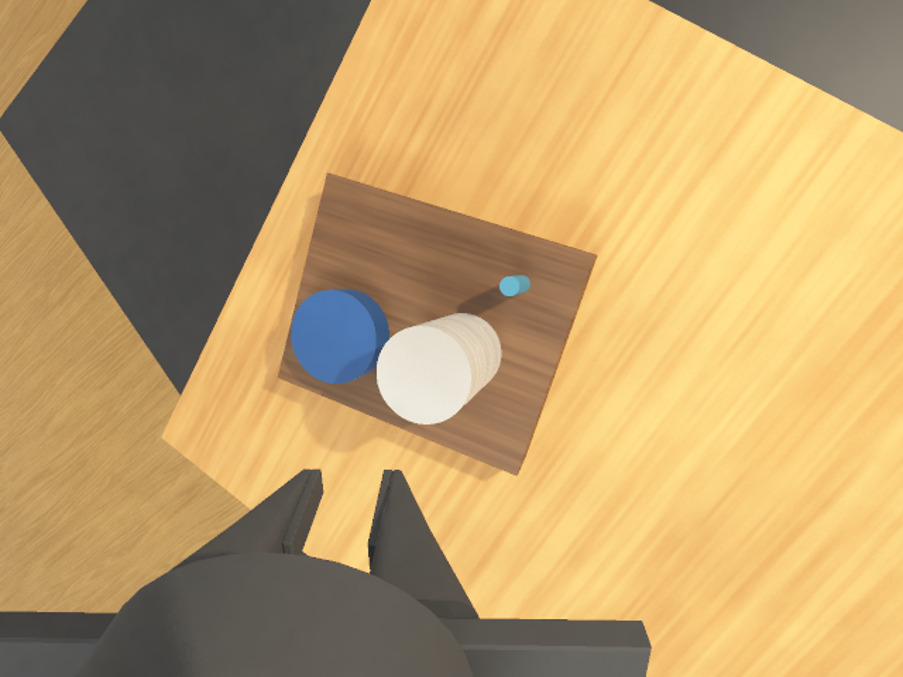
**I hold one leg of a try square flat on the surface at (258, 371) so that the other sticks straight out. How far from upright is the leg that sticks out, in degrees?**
0

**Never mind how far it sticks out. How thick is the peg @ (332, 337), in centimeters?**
4

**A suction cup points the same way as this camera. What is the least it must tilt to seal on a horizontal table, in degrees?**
18

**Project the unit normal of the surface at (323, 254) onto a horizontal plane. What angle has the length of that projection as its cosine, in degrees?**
90

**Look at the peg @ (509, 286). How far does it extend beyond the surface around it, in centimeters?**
3

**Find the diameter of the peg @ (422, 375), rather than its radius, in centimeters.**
3

